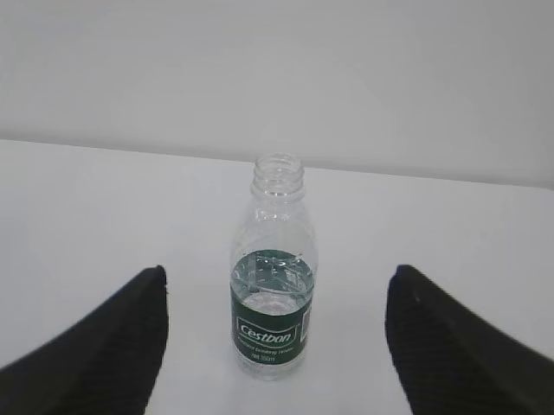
> Given the point at column 445, row 140 and the point at column 391, row 22, return the one farther from the camera.
The point at column 445, row 140.
> Could you estimate how far the point at column 65, row 328 is from the camera?
Around 35.0 centimetres.
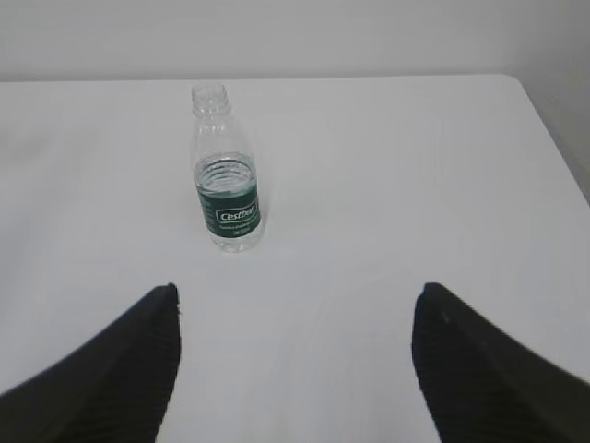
> Given the point at column 234, row 38 and the point at column 120, row 415, return the one farther from the camera.
The point at column 234, row 38.
> Could you estimate how far the point at column 313, row 307 is from the camera?
Around 42.3 centimetres.
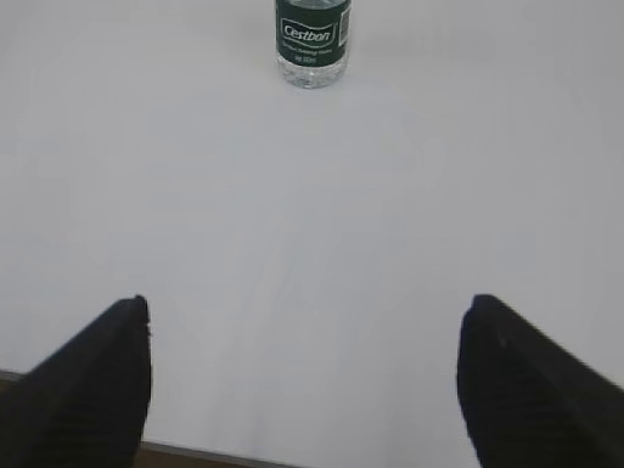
> Given the point at column 230, row 80 and the point at column 287, row 426, return the one farther from the camera.
The point at column 230, row 80.
> Could you estimate how far the point at column 617, row 269 is from the camera?
Around 39.5 centimetres.
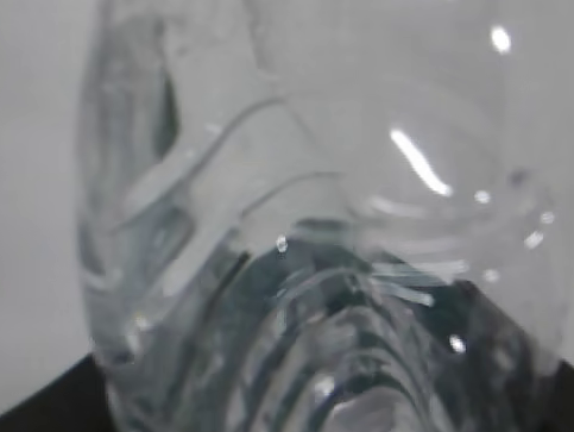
> Given the point at column 43, row 419 and the point at column 0, row 304, return the one farther from the camera.
The point at column 0, row 304.
> Could you estimate how far the point at column 119, row 425 is from the camera?
Around 8.0 centimetres.
